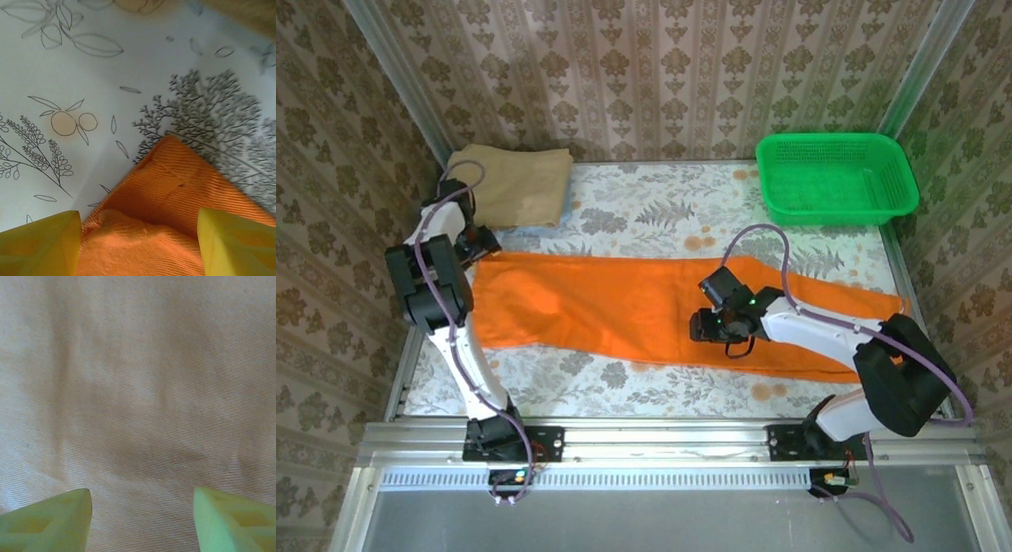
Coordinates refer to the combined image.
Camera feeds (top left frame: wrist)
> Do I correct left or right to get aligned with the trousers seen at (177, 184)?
right
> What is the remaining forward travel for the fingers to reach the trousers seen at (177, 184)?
16 mm
